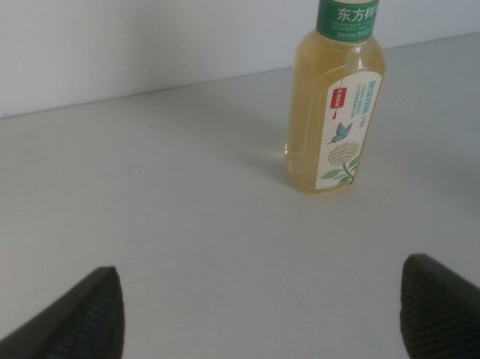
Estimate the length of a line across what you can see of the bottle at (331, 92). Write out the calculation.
True span ≈ 6.5 cm
Opposite edges: (292, 89), (376, 97)
Apparent span = √((376 - 292)² + (97 - 89)²) = 84 px
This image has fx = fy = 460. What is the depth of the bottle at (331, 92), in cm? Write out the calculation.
Distance from the camera = focal length × true span / apparent span = 460 × 6.5 / 84 = 35.6 cm
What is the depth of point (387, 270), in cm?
35.8
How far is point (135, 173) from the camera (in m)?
0.434
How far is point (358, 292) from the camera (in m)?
0.343
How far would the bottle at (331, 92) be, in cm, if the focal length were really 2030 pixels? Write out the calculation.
Distance from the camera = focal length × true span / apparent span = 2030 × 6.5 / 84 = 157.1 cm
